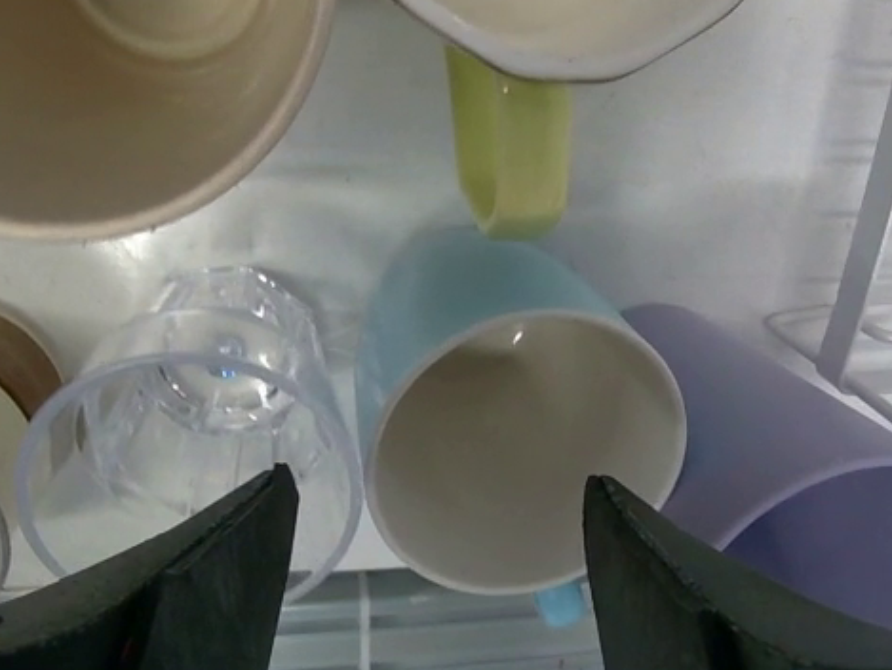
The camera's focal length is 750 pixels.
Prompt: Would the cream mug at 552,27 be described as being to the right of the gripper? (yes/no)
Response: yes

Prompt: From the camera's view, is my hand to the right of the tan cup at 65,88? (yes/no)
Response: yes

